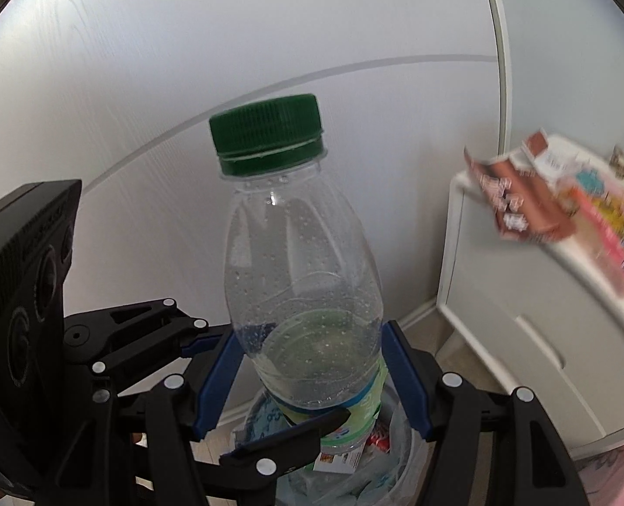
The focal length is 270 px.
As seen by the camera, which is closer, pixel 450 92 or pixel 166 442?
pixel 166 442

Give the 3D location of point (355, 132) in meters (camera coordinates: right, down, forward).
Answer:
(0.058, -0.162, 0.330)

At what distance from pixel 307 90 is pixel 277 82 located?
37 mm

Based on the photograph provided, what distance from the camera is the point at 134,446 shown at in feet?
0.169

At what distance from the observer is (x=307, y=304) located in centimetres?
8.8

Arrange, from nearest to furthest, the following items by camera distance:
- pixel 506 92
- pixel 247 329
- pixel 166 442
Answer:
1. pixel 166 442
2. pixel 247 329
3. pixel 506 92

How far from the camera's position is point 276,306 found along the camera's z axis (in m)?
0.087

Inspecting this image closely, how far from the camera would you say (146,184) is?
25.6 centimetres

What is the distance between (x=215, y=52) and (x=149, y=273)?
287mm

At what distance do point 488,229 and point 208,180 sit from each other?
1.024ft

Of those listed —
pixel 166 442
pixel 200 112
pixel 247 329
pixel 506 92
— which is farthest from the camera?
pixel 506 92

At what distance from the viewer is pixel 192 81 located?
21.6 centimetres

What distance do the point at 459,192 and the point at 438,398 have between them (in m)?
0.240

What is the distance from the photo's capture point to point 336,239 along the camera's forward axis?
0.085m

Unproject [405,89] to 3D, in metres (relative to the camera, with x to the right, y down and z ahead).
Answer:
(0.132, -0.237, 0.314)

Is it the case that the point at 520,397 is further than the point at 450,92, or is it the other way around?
the point at 450,92

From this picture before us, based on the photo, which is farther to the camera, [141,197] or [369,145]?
[369,145]

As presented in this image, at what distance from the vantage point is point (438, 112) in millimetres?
349

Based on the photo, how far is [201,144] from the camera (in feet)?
0.854

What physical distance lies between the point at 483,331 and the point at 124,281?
20.42 inches

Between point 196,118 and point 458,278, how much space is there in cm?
38.7

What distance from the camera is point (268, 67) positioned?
0.239 m

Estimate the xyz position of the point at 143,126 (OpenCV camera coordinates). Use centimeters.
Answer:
(-17.8, -13.7, 21.9)
